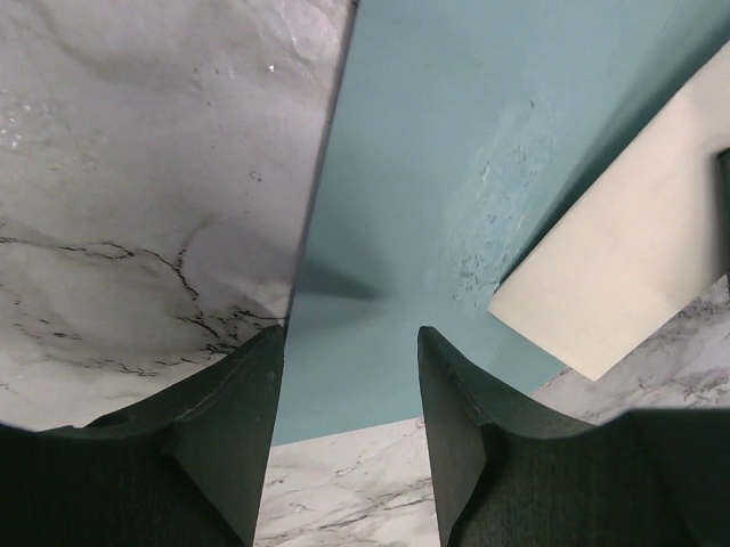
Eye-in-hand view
### How far away does the spot at pixel <396, 204> sit from the point where this was shot?
143 mm

### Depth to the spot at pixel <281, 220>, please.
129 mm

### If I'm looking through this camera, how far away is the spot at pixel <185, 357>?
142 mm

### Determine whether the spot at pixel <165, 154> or the spot at pixel <487, 158> is closer to the camera.
the spot at pixel <165, 154>

